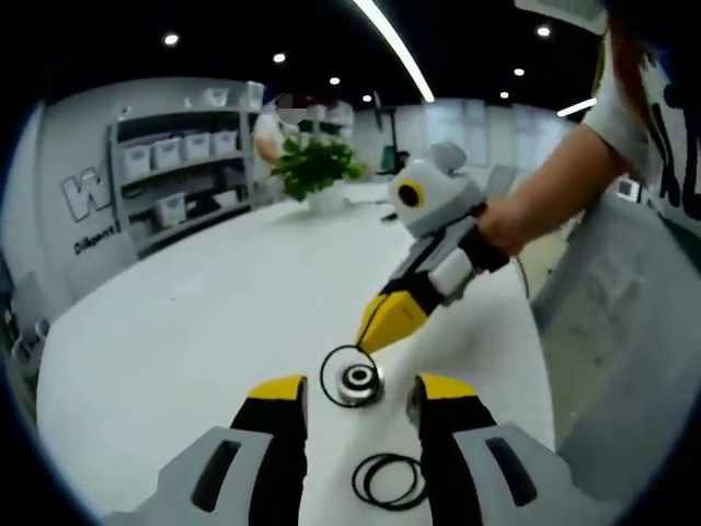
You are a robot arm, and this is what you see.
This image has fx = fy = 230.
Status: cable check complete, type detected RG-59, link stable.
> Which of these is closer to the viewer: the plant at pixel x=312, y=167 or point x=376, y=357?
point x=376, y=357
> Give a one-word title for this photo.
Assembly
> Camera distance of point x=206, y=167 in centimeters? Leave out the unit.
209.6
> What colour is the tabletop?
White
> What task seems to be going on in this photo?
A hand-held gripper seems to be placing a thin black ring around a small round metal part.
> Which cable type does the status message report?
The status message reports cable type RG-59.
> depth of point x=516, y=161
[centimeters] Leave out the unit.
366.9
